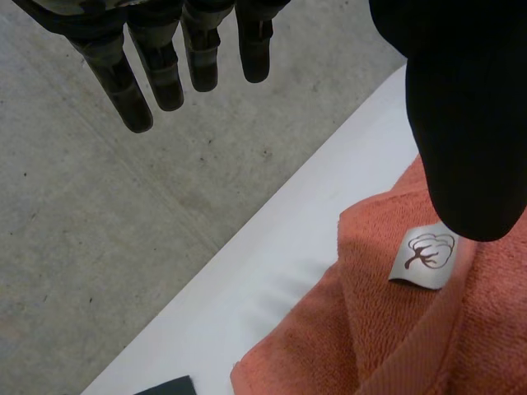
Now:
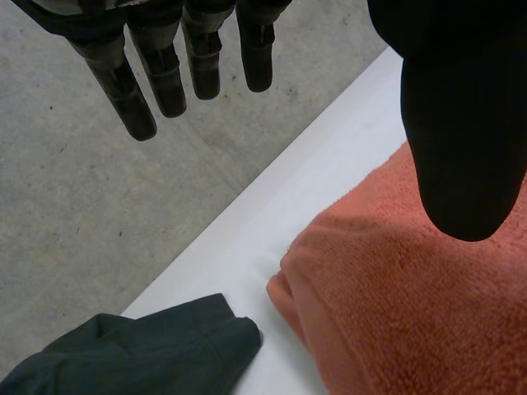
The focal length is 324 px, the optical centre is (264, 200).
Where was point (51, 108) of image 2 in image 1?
[25, 174]
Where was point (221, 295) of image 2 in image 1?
[188, 377]
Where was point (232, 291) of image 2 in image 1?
[200, 374]
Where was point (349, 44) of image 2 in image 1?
[320, 108]
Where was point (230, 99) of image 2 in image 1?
[206, 161]
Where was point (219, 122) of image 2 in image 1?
[195, 184]
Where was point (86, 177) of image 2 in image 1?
[58, 242]
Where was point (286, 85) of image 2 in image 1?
[260, 148]
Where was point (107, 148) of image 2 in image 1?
[81, 212]
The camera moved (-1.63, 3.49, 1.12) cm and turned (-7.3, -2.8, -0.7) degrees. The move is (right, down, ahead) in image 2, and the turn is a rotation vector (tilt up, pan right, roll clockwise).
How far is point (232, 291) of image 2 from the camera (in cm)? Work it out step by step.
In image 1: (200, 374)
Lens distortion: small
Without the rotation = (200, 374) rotated by (7.3, 2.8, 0.7) degrees = (218, 322)
Parallax in y = 322 - 291 = 31 px
Pixels from centre = 322 - 200 = 122 px
Depth = (focal length * move down - pixels from centre * move ahead) / parallax = (324 * 3.49 - 122 * 1.12) / 31 = (1130.76 - 136.64) / 31 = 994.12 / 31 = 32.1 cm
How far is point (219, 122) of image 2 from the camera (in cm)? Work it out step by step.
In image 1: (195, 184)
Lens distortion: small
Without the rotation = (195, 184) rotated by (7.3, 2.8, 0.7) degrees = (211, 142)
Parallax in y = 142 - 122 = 20 px
Pixels from centre = 142 - 200 = -58 px
Depth = (focal length * move down - pixels from centre * move ahead) / parallax = (324 * 3.49 - (-58) * 1.12) / 20 = (1130.76 - (-64.96)) / 20 = 1195.72 / 20 = 59.8 cm
